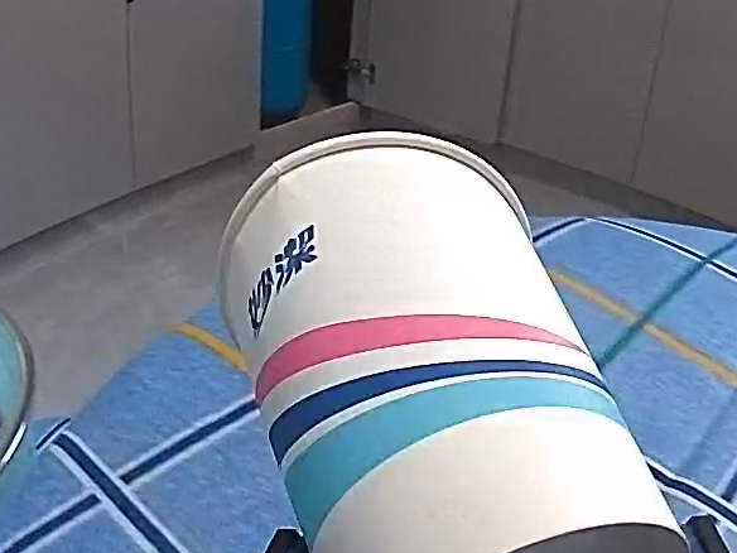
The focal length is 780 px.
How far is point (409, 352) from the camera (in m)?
0.11
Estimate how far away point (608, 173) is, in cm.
198.6
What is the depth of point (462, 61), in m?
2.04
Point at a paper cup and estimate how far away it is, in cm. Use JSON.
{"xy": [483, 515], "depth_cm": 9.3}
